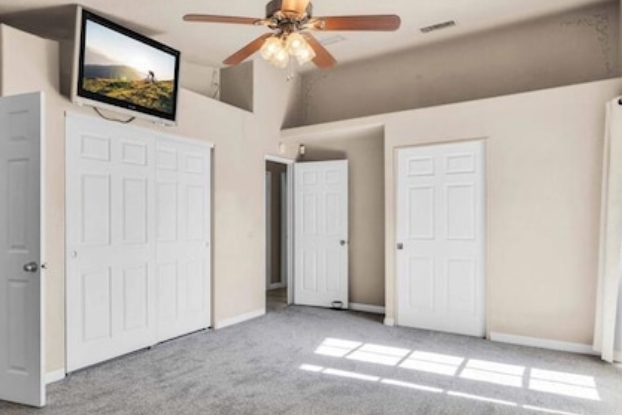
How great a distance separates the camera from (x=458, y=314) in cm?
520

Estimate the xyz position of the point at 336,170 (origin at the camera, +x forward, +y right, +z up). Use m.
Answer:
(6.45, 0.32, 0.51)

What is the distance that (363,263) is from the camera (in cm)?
633

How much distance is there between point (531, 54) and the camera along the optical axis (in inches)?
210

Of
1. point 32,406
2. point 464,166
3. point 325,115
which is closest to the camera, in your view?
point 32,406

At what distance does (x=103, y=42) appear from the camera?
355 cm

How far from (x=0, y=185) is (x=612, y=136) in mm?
5060

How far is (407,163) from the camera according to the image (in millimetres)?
5500

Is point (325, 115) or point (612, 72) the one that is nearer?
point (612, 72)

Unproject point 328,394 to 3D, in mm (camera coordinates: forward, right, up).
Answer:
(3268, 116, -1374)

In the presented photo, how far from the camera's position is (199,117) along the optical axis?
15.9 feet

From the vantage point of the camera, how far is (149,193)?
429cm

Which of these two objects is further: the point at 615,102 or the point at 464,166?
the point at 464,166

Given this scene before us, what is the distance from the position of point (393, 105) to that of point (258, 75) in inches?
70.5

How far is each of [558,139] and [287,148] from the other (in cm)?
318

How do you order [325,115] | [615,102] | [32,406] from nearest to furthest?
[32,406] → [615,102] → [325,115]

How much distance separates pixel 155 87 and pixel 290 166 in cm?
283

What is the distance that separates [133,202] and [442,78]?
13.0 ft

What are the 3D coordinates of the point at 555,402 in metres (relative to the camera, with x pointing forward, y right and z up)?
(3.38, 1.69, -1.38)

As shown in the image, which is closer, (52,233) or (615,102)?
(52,233)

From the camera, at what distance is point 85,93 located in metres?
3.46

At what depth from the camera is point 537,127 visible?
4.88 metres

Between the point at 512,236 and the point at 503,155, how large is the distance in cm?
84
